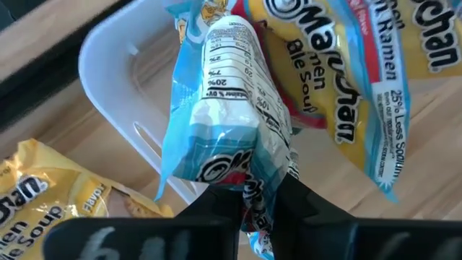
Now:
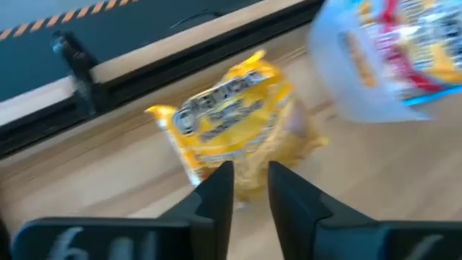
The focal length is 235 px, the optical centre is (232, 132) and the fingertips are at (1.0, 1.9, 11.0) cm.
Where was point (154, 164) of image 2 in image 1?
out of view
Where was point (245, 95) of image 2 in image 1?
[27, 212]
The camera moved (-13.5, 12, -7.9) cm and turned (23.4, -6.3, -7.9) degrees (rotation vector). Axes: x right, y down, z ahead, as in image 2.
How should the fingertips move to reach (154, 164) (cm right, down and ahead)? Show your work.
Same point in image 1: out of view, so can't triangulate
Estimated depth ≈ 21.9 cm
Right of the camera = (x − centre x) × depth ÷ focal length = (154 − 232) × 21.9 ÷ 235 = -7.3 cm
Down from the camera = (y − centre y) × depth ÷ focal length = (164 − 132) × 21.9 ÷ 235 = 3.0 cm
Offset = (right, down, depth) − fingertips = (-7.3, 3.0, 21.9) − (1.0, 1.9, 11.0) = (-8.3, 1.1, 10.9) cm
If I closed now, would that point be between the fingertips? no
